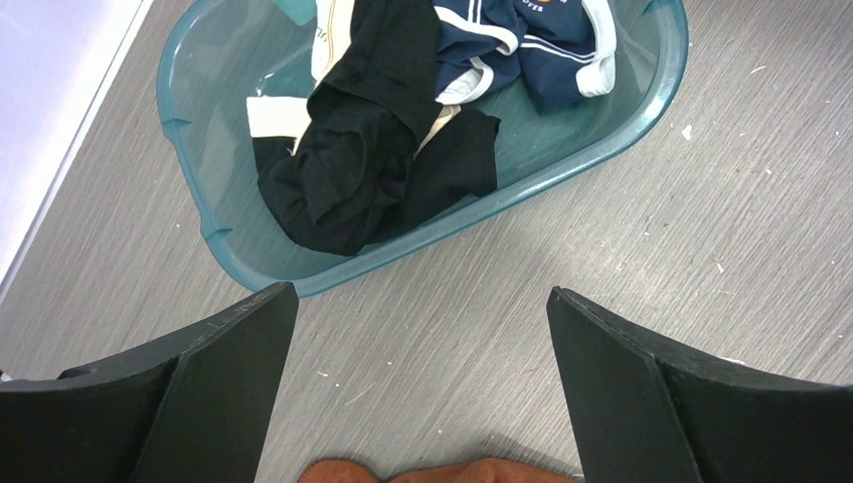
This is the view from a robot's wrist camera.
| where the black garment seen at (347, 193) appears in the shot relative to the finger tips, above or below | above |
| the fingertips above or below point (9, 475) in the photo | above |
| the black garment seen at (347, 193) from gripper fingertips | 151 millimetres |
